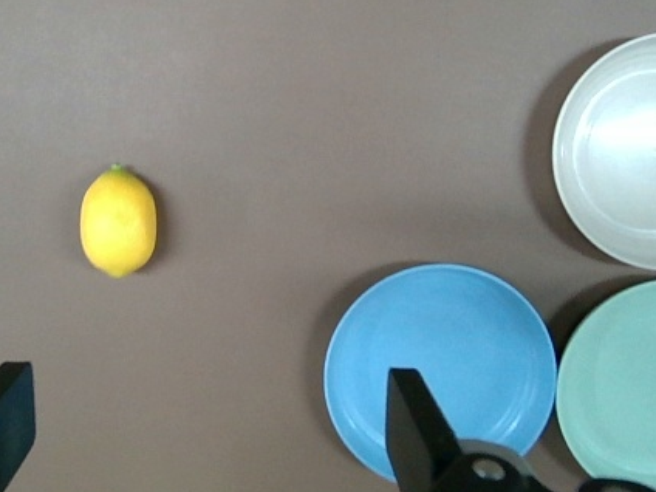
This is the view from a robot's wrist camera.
1. Estimate the distance from the fingertips to the lemon. Use a full sentence.
The lemon sits 326 millimetres from the gripper's fingertips.
2. Lateral shift needed to align the end effector with the blue plate at pixel <452, 322>? Use a full sentence.
Measured left/right from the fingertips, the blue plate at pixel <452, 322> sits 187 millimetres right.
3. How far must the end effector move forward until its tips are level with the blue plate at pixel <452, 322>? Use a full sentence.
In the pointing direction, the distance still to close between the jaws and the blue plate at pixel <452, 322> is 351 millimetres.
